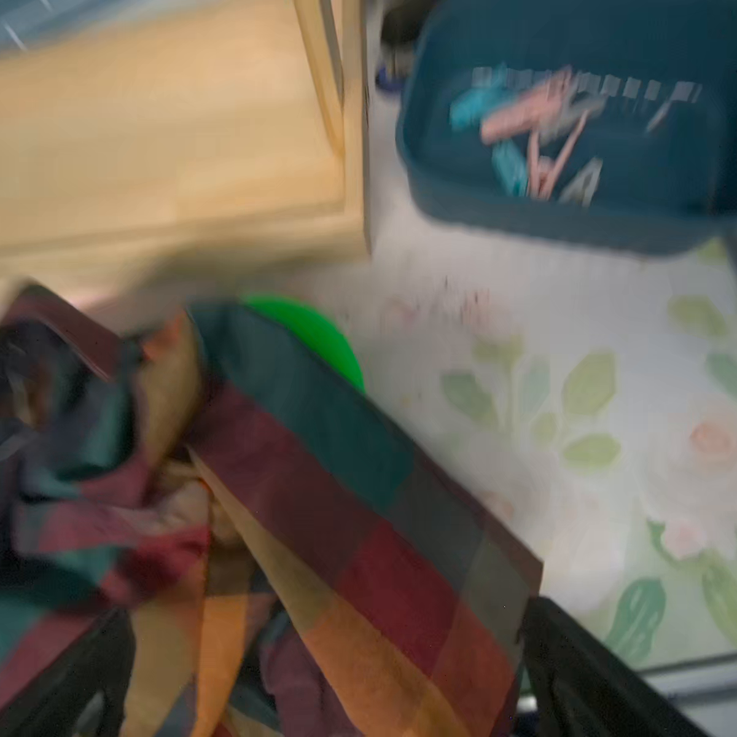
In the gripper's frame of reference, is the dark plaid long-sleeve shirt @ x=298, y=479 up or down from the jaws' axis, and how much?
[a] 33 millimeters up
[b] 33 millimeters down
[b] 33 millimeters down

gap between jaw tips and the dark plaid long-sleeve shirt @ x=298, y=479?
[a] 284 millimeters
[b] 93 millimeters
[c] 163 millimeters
[b] 93 millimeters

